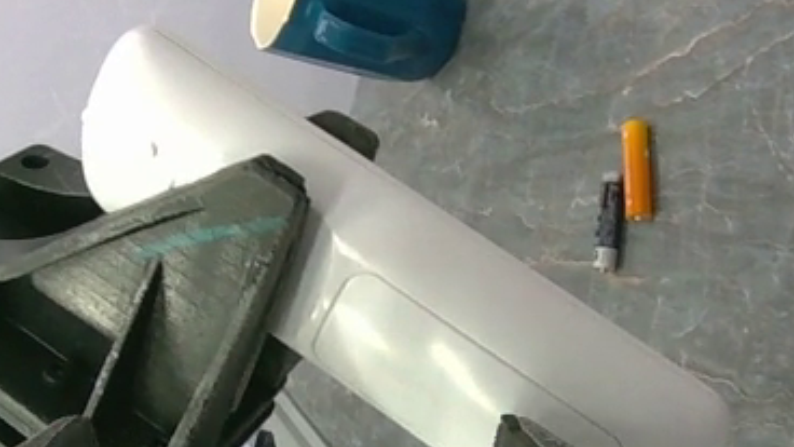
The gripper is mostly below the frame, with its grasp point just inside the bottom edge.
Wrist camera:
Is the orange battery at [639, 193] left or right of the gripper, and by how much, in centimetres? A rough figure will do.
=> Roughly 14 cm right for the orange battery at [639, 193].
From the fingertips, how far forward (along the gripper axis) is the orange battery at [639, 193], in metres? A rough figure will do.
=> Close to 0.18 m.
